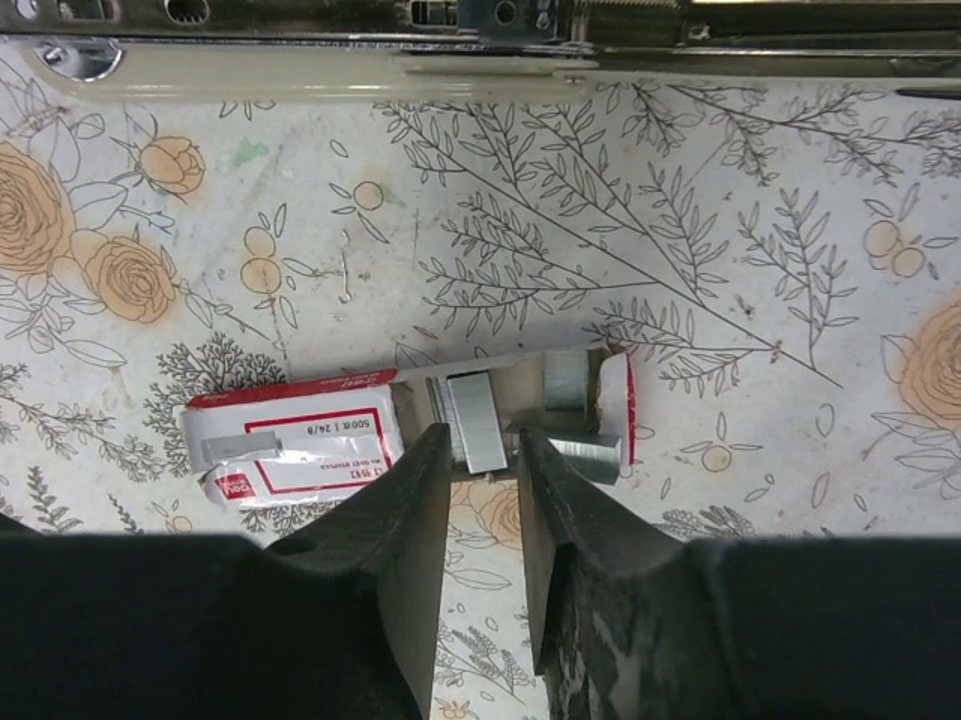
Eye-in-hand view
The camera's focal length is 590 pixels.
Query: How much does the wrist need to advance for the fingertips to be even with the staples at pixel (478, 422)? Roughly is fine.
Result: 2 centimeters.
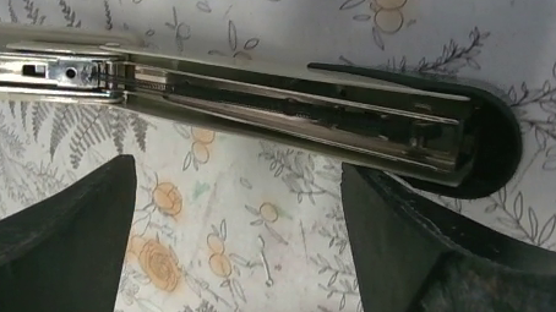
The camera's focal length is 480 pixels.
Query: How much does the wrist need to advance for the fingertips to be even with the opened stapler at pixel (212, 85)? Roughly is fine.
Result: 2 centimeters.
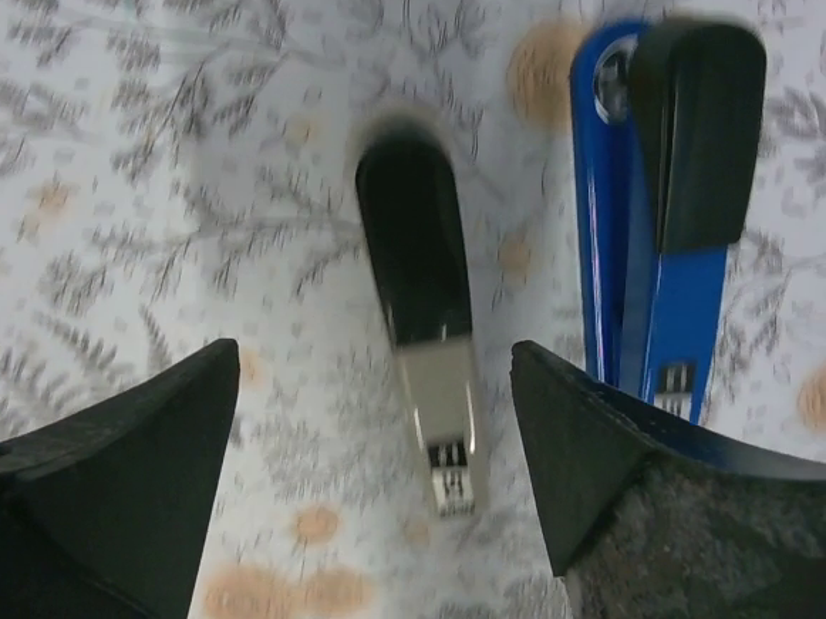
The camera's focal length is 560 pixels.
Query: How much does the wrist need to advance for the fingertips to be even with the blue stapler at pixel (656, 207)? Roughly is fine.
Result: 4 centimeters.
